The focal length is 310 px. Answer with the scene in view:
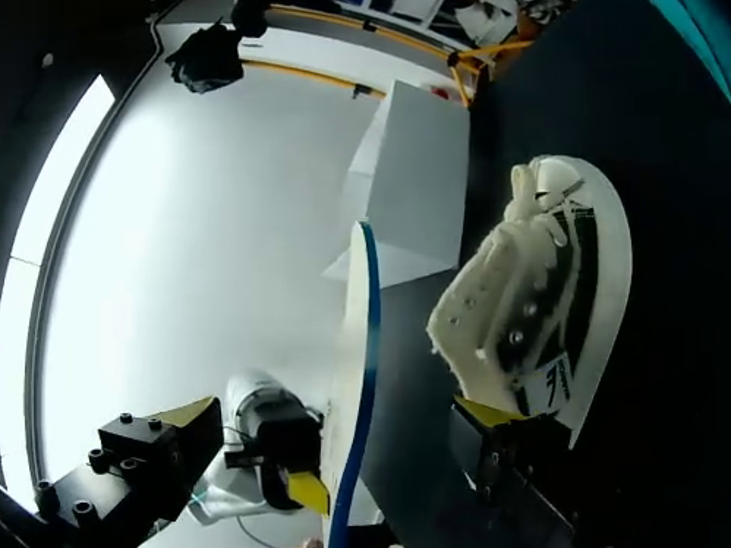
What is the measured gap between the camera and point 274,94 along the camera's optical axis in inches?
65.23

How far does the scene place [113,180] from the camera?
1.370 metres

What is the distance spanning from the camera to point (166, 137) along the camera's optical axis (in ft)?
4.872

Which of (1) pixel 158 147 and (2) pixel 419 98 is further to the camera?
(1) pixel 158 147

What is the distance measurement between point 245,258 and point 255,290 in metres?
0.177

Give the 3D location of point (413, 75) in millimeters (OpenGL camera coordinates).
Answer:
(365, 1385, -1824)

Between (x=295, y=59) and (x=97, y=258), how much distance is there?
1761 mm

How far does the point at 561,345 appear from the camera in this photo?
0.153 metres

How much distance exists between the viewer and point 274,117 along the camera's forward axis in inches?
64.51

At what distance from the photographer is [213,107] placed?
5.146 ft

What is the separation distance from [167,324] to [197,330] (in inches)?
6.80

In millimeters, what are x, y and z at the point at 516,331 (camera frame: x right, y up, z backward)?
(82, -30, -151)

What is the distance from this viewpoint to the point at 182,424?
75mm

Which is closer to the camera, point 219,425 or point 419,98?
point 219,425

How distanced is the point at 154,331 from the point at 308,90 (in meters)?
1.700

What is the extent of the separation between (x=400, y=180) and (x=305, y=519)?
1.886 m

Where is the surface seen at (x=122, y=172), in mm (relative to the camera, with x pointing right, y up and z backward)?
(-1462, 665, -1391)

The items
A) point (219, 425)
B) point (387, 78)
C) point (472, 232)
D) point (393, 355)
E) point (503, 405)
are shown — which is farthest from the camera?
point (387, 78)

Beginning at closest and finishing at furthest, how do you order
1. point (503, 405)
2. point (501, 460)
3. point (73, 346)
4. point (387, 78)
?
1. point (501, 460)
2. point (503, 405)
3. point (73, 346)
4. point (387, 78)

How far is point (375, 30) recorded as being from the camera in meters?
1.475

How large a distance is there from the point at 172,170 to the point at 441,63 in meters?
1.914

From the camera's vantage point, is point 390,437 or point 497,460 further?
point 390,437

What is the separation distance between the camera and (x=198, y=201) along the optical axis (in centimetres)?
148.8
